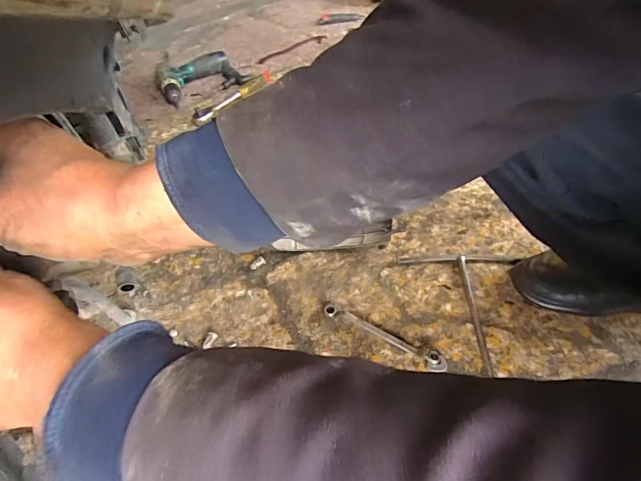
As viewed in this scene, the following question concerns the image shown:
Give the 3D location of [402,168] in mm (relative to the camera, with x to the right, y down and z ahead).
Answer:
(40, -35, 202)

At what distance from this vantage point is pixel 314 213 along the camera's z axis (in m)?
0.21

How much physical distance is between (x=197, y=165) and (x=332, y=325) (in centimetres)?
41.0

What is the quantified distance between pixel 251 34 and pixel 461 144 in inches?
58.07

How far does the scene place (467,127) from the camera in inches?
7.41

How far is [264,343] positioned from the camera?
1.875 feet

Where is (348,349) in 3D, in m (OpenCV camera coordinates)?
(0.038, 0.143, 0.550)

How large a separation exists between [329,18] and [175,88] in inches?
26.44

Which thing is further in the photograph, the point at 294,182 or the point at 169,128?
the point at 169,128

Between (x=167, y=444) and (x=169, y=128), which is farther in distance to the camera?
(x=169, y=128)

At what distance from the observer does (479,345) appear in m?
0.54

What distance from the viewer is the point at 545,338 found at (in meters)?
0.53

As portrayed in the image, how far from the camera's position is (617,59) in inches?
6.51

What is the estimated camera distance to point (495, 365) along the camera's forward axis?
1.689 ft

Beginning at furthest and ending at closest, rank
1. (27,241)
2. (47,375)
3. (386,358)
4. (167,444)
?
(386,358)
(27,241)
(47,375)
(167,444)

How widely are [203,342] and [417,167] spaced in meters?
0.47

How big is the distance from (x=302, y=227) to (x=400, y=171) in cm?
5.7

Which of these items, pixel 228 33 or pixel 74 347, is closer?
pixel 74 347

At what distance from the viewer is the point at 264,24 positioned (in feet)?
4.98

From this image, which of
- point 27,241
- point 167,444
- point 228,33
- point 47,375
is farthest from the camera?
point 228,33

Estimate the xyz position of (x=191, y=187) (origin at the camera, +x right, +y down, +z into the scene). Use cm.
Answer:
(-6.4, -2.6, 21.2)

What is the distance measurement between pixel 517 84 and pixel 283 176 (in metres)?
0.11

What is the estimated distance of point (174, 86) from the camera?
1.12 metres
